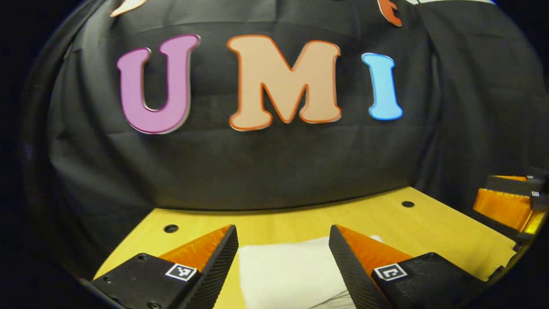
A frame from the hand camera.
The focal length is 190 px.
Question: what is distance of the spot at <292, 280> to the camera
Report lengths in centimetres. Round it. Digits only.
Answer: 28

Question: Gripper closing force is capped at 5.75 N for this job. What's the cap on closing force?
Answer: 5.75 N

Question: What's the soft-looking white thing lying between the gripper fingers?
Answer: A piece of white cloth

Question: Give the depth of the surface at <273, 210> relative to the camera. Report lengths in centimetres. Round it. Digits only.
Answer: 61

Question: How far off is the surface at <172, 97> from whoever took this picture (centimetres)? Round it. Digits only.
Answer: 42

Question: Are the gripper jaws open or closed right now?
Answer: Open

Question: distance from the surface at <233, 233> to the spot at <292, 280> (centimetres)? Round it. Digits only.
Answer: 26

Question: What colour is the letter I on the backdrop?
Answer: The letter I is light blue.

